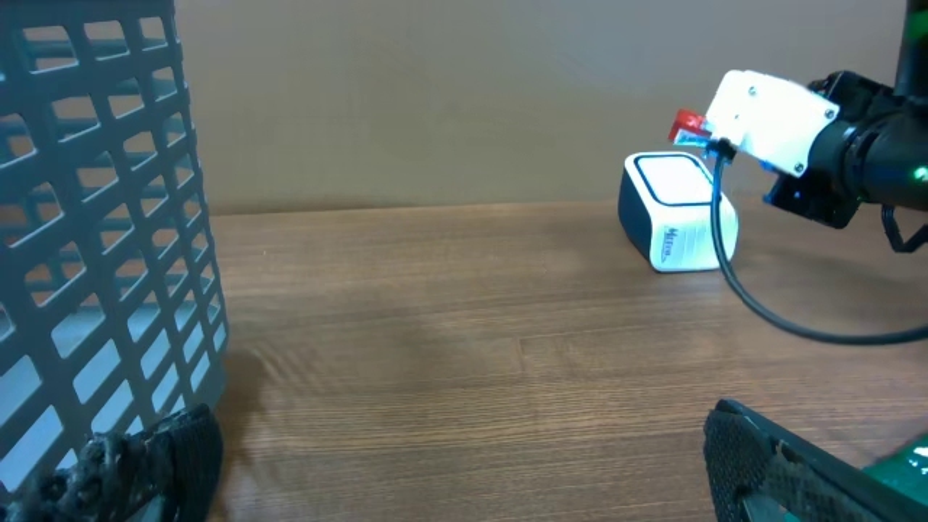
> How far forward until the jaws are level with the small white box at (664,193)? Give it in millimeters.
385 millimeters
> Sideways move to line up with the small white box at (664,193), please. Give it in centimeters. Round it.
Right: 20 centimeters
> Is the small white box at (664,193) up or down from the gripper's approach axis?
Down
